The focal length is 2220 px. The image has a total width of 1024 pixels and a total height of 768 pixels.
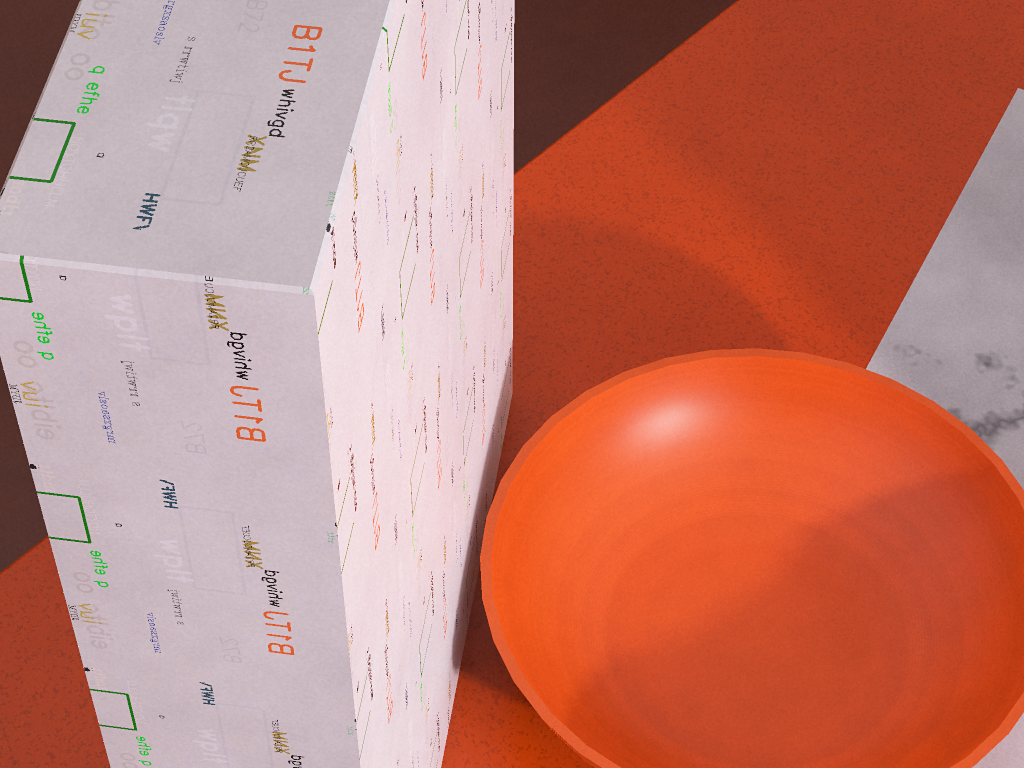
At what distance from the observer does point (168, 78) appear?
1.225 feet

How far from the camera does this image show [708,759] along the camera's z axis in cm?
60.9

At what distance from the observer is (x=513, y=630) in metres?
0.608

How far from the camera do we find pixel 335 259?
0.358 m

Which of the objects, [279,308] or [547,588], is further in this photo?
[547,588]

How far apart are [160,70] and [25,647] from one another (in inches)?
11.95

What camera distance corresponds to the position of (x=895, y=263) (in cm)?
73.5

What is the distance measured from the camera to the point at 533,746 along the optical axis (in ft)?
2.025

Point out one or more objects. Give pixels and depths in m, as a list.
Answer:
- bowl (760, 571): 0.650 m

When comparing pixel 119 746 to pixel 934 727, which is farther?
pixel 934 727

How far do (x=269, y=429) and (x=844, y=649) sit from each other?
30.3 centimetres

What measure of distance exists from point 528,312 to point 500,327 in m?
0.085

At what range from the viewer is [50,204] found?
35.4 centimetres

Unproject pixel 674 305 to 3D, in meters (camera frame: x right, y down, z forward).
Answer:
(0.053, -0.026, 0.723)

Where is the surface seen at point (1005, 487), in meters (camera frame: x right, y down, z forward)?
(0.140, 0.029, 0.628)

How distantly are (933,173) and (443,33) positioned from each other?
34.9 centimetres

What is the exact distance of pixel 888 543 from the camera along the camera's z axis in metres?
0.652

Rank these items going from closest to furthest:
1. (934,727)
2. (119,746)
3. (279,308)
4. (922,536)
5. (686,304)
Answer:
(279,308) < (119,746) < (934,727) < (922,536) < (686,304)
